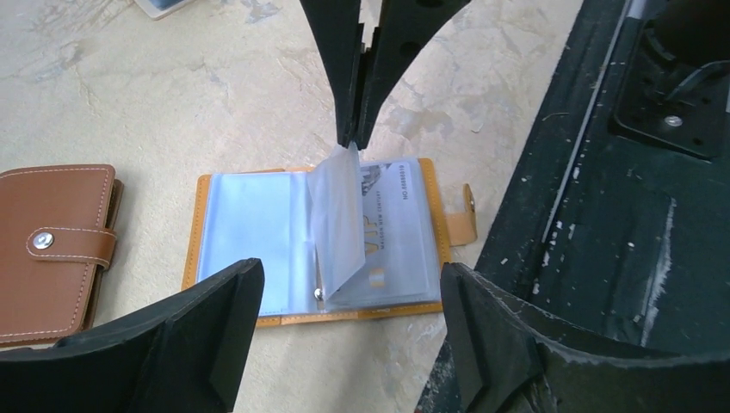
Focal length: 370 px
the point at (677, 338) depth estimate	202mm
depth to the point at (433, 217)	238mm
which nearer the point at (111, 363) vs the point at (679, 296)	the point at (111, 363)
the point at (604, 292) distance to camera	217mm
